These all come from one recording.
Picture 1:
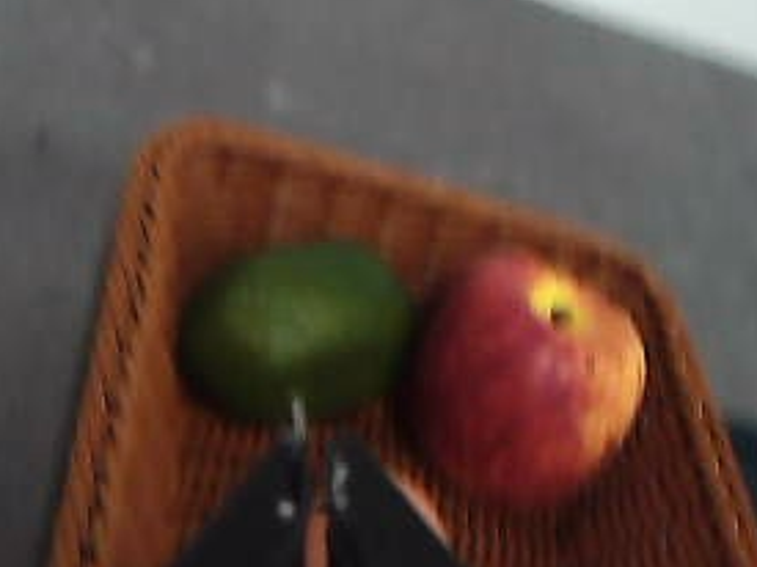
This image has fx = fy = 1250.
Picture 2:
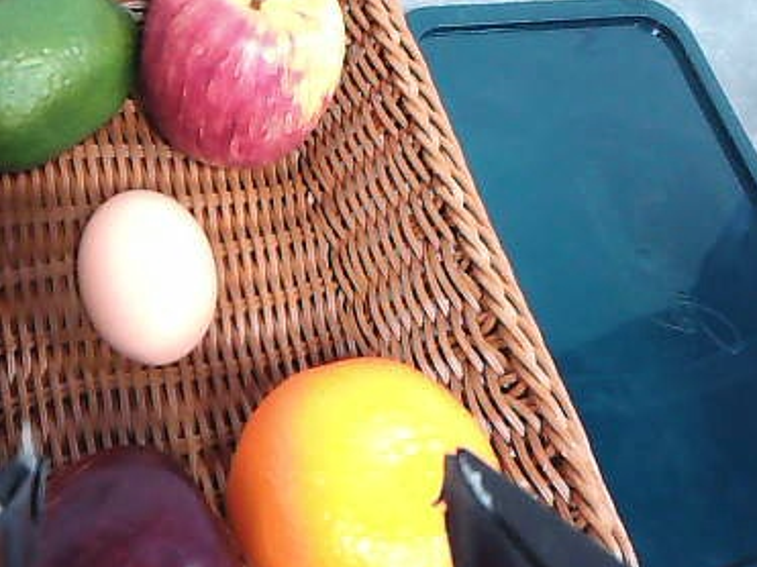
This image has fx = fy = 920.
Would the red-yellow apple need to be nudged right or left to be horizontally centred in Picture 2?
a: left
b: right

b

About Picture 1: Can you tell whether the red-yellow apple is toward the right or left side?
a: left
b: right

b

